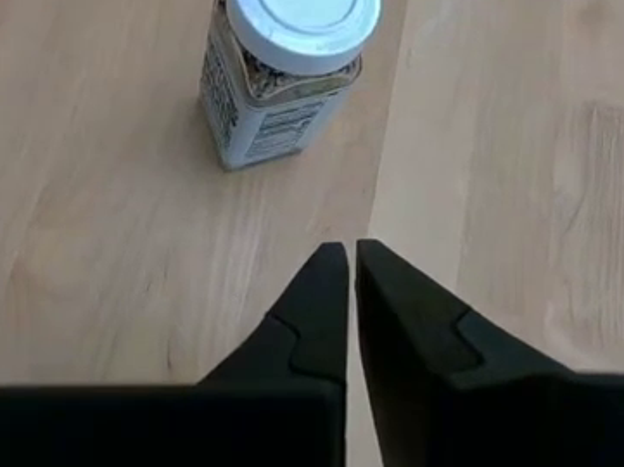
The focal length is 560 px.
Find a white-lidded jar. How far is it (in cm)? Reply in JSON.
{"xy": [299, 2], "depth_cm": 15.9}
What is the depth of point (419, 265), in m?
0.26
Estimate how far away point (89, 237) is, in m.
0.23
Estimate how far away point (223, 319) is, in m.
0.23
